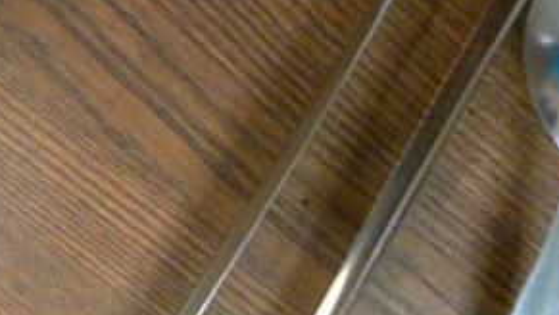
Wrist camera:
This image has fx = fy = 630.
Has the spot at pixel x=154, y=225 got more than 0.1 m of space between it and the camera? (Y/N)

Y

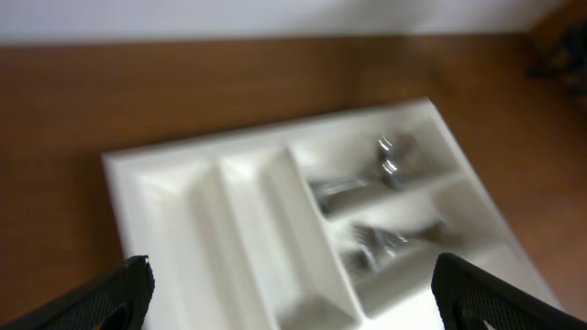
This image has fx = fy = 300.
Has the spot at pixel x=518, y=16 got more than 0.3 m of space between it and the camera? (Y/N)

Y

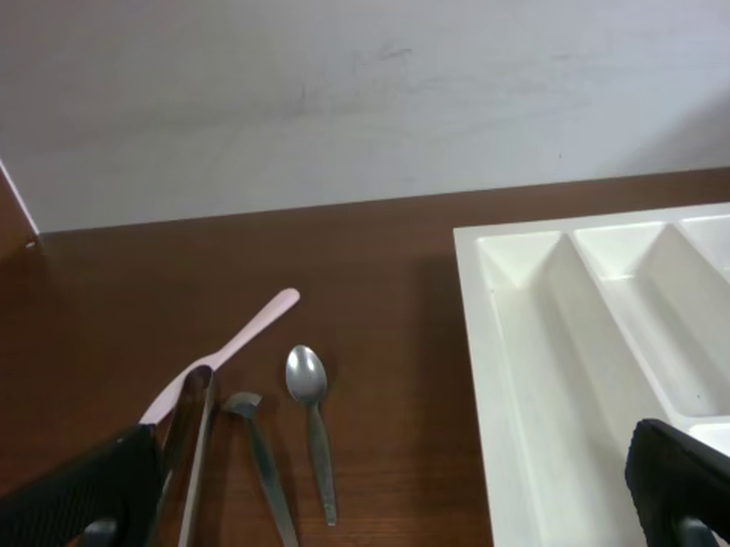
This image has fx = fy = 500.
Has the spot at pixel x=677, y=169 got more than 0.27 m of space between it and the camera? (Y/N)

Y

